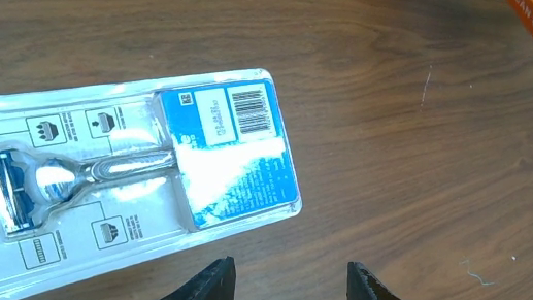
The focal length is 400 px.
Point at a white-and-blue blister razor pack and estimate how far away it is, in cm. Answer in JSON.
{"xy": [102, 178], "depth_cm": 21.3}
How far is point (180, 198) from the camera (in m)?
0.238
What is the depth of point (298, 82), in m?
0.291
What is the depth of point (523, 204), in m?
0.414
